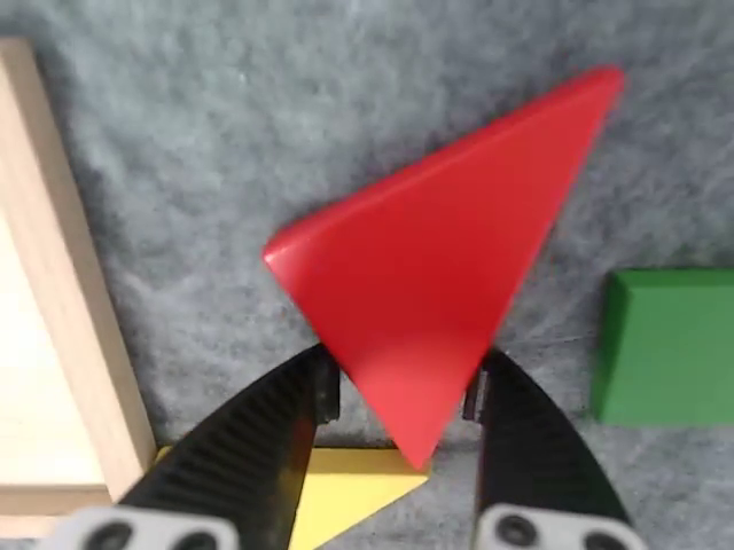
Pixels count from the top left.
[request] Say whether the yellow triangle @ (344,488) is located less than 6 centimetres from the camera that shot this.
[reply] No
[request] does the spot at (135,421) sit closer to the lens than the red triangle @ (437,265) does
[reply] No
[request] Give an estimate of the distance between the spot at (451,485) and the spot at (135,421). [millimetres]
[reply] 83 millimetres
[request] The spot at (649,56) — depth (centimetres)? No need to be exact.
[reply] 9 centimetres
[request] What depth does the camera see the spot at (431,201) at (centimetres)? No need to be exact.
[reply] 9 centimetres
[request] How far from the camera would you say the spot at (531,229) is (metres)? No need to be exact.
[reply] 0.09 metres
